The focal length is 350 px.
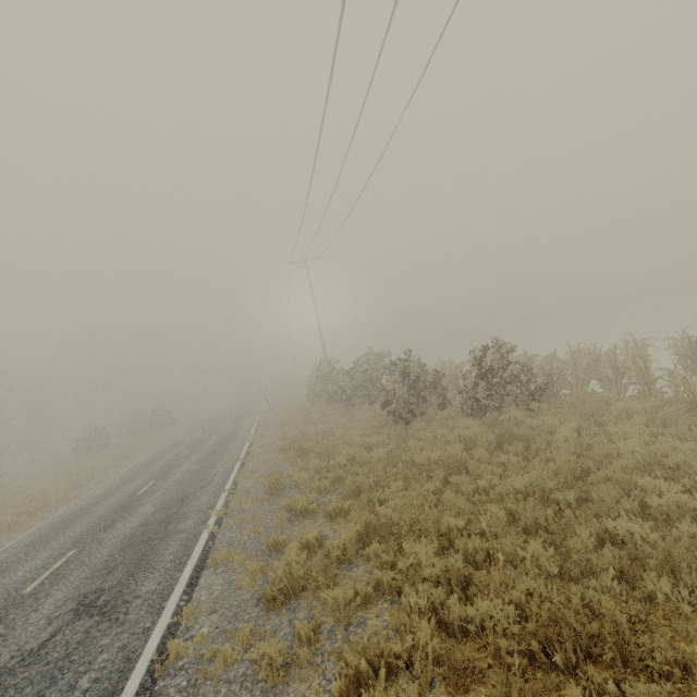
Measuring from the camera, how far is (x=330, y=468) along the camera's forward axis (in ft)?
34.6

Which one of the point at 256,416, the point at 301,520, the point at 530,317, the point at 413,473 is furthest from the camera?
the point at 530,317

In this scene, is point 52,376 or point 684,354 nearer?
point 684,354

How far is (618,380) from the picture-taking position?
11125mm

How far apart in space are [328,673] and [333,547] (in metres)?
2.12

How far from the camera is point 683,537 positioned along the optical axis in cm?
412

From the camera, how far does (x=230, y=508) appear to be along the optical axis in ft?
32.3

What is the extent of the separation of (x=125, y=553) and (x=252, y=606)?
15.0ft

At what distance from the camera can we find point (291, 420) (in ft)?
70.7

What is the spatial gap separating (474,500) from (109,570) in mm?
7974

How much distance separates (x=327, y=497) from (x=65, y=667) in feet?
18.1

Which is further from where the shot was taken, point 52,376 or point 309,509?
point 52,376

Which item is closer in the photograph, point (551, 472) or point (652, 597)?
point (652, 597)

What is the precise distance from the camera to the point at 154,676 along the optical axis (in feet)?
14.9

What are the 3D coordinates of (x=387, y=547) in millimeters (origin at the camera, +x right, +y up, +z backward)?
(682, -3504, -6145)

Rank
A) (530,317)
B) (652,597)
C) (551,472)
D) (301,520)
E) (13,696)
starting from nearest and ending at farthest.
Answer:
(652,597) → (13,696) → (551,472) → (301,520) → (530,317)

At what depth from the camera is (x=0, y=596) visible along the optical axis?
7570 millimetres

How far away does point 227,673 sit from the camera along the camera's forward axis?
4.41m

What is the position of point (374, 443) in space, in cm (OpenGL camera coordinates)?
(90, -335, -1224)

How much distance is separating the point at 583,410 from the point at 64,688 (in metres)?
12.1
